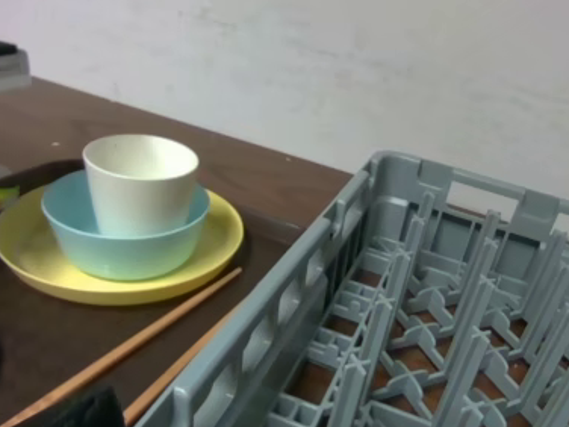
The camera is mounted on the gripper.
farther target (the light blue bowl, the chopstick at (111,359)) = light blue bowl
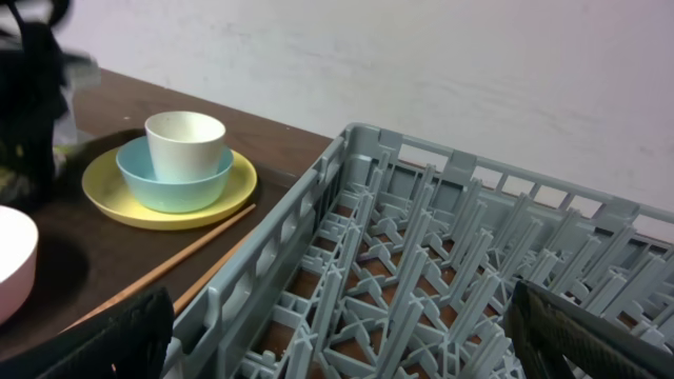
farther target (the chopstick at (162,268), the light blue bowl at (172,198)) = light blue bowl
